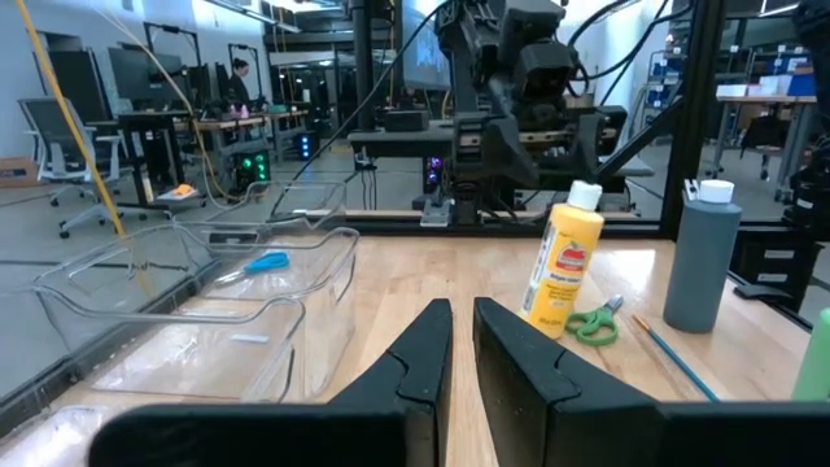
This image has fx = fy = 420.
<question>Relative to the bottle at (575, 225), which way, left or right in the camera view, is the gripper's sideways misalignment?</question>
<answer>left</answer>
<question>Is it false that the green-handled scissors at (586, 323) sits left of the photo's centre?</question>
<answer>yes</answer>
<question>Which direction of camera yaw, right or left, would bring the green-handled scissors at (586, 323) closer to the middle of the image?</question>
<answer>right</answer>
